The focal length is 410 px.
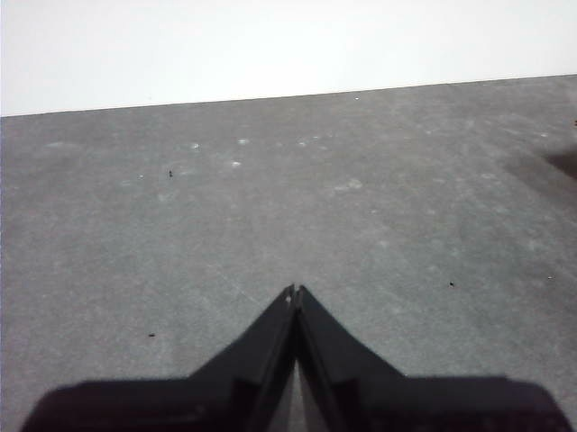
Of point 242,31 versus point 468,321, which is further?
point 242,31

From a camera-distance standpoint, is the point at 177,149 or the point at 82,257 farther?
the point at 177,149

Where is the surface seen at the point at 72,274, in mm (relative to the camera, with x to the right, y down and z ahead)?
(-176, 46, 326)

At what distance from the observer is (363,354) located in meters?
0.09

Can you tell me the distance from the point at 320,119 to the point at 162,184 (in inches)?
11.09

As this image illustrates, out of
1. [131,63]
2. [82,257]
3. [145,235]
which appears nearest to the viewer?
[82,257]

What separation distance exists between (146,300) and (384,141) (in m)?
0.38

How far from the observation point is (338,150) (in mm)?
532

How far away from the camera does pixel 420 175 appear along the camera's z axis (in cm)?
46.8

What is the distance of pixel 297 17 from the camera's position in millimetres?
670

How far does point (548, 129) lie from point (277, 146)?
386 mm

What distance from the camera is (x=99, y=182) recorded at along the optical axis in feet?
1.51

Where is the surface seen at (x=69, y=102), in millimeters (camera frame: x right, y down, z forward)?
(-367, -187, 670)

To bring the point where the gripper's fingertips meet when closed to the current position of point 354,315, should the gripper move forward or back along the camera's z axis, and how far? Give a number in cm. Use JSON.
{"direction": "forward", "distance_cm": 15.3}

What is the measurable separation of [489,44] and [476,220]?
52.9cm

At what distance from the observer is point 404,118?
2.063 ft

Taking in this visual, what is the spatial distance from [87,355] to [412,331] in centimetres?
21.0

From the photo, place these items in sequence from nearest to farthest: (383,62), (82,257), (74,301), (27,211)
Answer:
(74,301), (82,257), (27,211), (383,62)

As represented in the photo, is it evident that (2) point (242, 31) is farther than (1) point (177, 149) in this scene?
Yes

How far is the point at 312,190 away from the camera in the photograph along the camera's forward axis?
44.1cm

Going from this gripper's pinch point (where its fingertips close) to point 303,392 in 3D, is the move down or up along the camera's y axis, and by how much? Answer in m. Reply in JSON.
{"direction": "down", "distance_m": 0.024}

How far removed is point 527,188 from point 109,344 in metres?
0.42

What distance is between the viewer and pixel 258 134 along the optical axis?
0.58m

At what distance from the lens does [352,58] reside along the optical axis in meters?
0.72

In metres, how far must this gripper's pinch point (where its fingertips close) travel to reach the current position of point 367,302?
0.17

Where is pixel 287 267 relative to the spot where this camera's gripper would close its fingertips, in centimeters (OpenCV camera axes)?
(-0.6, 1.4, 19.8)

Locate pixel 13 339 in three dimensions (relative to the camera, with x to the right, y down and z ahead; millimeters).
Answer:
(-187, 82, 271)
